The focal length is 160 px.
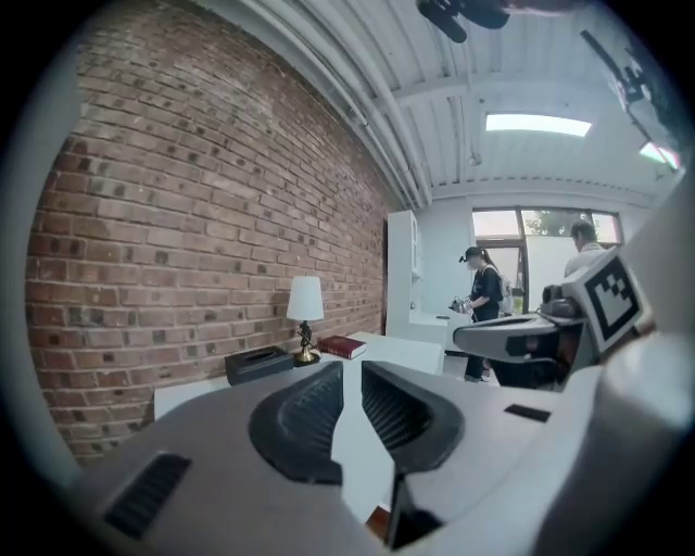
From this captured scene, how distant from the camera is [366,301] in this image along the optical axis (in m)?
1.421

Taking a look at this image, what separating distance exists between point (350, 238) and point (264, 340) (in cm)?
87.9

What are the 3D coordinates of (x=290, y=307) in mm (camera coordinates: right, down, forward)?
(-245, 118, 637)

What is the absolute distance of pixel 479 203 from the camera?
2.321m

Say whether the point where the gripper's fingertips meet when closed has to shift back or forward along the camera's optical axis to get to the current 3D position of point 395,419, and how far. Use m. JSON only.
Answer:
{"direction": "back", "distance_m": 0.043}

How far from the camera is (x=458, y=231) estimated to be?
2426 mm

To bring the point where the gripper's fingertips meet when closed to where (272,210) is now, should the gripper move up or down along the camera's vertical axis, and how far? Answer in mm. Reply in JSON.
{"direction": "up", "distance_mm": 358}

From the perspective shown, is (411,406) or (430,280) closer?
(411,406)

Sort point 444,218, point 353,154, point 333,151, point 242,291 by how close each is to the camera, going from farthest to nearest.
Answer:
point 444,218 > point 353,154 > point 333,151 > point 242,291

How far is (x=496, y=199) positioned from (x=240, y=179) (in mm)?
3609

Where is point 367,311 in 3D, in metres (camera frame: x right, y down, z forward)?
(0.146, 0.287, 1.432)

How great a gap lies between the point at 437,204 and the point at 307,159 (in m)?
2.609

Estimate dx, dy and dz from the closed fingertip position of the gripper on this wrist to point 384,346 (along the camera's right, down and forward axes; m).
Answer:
(0.193, 0.352, 0.813)

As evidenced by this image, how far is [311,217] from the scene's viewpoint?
2.838ft

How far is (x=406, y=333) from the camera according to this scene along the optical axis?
5.114 feet

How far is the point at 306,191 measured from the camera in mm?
826

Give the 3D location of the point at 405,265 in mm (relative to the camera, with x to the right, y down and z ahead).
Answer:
(553, -134, 1617)

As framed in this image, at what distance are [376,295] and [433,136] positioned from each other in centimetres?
206.8

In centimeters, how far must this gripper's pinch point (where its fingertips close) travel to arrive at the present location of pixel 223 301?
60.0

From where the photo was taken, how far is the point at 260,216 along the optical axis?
0.612 metres

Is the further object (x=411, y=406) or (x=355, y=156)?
(x=355, y=156)

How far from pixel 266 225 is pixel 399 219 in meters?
1.414

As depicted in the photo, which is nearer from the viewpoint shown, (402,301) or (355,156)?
(355,156)

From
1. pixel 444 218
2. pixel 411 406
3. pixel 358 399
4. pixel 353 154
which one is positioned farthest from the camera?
pixel 444 218

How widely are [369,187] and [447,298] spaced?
207.5 centimetres

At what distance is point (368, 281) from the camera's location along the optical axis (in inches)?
57.36

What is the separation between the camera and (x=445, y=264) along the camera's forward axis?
8.177 ft
